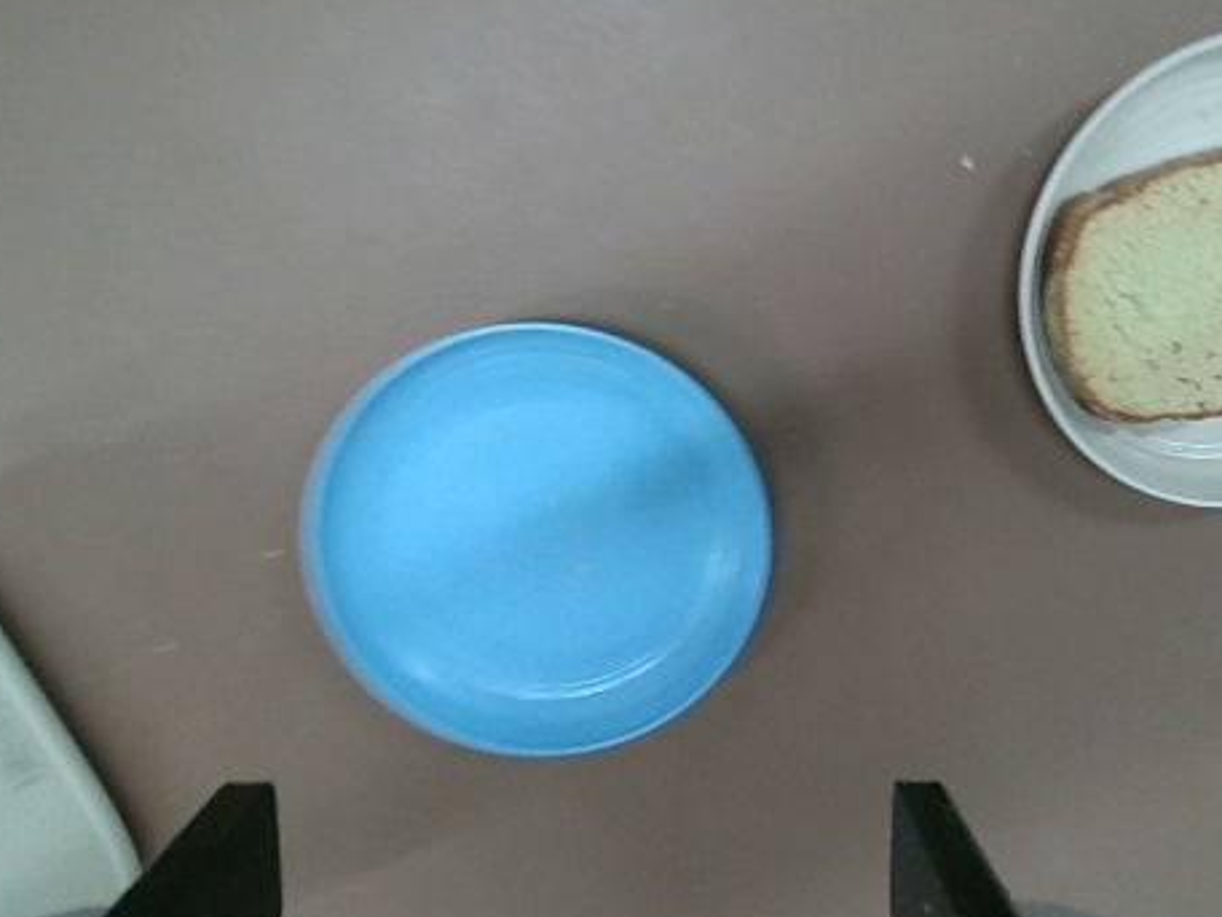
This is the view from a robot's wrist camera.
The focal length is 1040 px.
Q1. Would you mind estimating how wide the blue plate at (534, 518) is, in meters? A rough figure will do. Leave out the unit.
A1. 0.20

